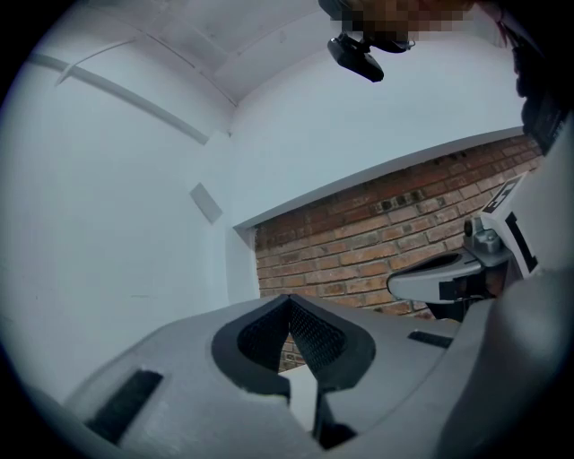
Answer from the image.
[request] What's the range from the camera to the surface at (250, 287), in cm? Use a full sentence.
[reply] The distance between the lens and the surface at (250, 287) is 71.0 cm.
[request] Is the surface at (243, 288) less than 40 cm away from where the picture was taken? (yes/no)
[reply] no
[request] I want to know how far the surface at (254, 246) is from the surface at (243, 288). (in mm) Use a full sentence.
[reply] Measured point to point, the surface at (254, 246) and the surface at (243, 288) are 258 mm apart.
